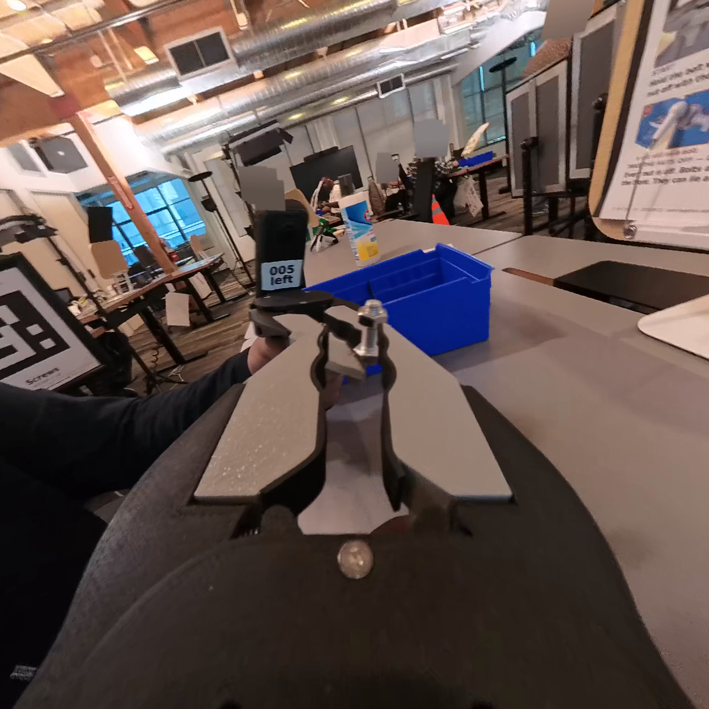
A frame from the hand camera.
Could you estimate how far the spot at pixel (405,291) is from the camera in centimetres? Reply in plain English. It's roughly 56.4 cm from the lens.
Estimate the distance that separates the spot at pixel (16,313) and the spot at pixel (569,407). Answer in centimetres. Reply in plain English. Roughly 102.2 cm in a straight line.
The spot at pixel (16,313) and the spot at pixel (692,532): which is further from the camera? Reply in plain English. The more distant is the spot at pixel (16,313).
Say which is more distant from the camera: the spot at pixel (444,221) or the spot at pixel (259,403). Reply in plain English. The spot at pixel (444,221) is farther.
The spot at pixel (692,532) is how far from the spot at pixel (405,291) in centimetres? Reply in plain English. Roughly 45.9 cm in a straight line.
